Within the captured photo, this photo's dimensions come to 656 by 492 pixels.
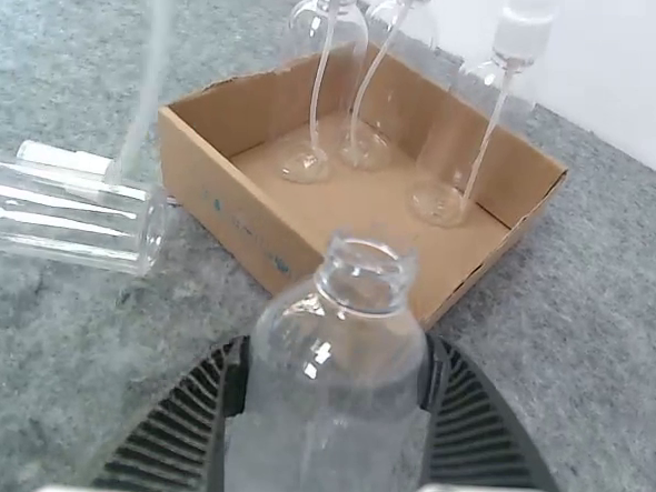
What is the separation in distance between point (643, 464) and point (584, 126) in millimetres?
281

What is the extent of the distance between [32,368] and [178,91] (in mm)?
204

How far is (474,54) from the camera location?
0.442m

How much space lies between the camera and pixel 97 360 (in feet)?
0.693

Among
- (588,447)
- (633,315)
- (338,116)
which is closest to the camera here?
(588,447)

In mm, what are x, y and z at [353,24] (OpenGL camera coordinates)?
(12, 105, -238)

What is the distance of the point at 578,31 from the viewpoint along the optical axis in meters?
0.383

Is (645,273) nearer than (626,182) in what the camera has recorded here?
Yes

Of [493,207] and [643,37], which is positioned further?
[643,37]

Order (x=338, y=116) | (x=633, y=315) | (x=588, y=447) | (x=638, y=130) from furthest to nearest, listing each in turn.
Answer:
1. (x=638, y=130)
2. (x=338, y=116)
3. (x=633, y=315)
4. (x=588, y=447)

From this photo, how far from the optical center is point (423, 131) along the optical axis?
0.321 meters

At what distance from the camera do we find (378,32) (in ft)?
0.886

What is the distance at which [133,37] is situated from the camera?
0.367 meters

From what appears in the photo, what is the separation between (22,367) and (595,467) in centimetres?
25.1

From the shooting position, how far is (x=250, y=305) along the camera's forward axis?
0.796ft

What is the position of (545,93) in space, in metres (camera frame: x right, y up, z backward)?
(0.182, 0.128, -0.422)

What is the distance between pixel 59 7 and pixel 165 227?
23.1 centimetres

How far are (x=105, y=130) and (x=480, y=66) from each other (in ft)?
0.705

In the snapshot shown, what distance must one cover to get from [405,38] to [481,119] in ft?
0.199

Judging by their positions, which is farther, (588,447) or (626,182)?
(626,182)

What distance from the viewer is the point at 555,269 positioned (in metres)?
0.303

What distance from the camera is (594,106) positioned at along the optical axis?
404 millimetres

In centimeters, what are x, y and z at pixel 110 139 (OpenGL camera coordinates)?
(-12.7, 6.3, -29.5)
